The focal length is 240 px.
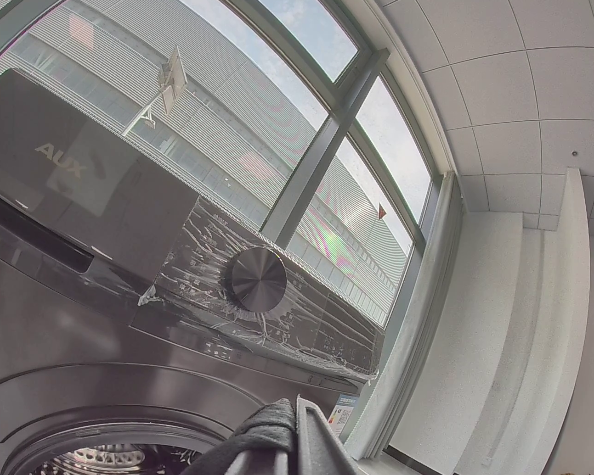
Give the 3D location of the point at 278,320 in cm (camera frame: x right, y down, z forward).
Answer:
(-1.9, 8.3, 23.0)

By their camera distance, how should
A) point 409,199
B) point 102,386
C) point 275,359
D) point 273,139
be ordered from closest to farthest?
point 102,386
point 275,359
point 273,139
point 409,199

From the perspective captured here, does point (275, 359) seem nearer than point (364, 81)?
Yes

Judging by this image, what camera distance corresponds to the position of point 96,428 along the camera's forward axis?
0.120 meters

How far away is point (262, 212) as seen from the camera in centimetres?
116.8

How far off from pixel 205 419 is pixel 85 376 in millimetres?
129

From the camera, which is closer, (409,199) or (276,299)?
(276,299)

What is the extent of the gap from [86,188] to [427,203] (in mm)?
2620

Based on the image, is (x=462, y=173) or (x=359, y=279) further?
(x=462, y=173)

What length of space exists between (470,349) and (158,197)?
98.34 inches

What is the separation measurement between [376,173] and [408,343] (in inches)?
51.24

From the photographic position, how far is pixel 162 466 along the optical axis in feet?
1.181

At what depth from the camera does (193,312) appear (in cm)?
17.7

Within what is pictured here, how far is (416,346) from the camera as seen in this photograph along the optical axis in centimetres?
172.5

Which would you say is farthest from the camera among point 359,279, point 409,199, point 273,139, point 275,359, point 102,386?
point 409,199

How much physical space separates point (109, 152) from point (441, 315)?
260.6 cm

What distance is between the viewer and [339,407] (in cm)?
30.7

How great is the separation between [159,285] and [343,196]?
1.414 m

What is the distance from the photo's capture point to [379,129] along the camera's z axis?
169.8 cm

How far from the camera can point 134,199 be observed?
157 mm

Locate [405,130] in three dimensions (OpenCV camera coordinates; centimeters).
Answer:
(94.9, -97.6, 196.7)

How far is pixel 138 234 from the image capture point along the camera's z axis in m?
0.154

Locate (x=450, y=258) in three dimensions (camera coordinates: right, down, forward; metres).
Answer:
(1.549, 0.163, 2.157)
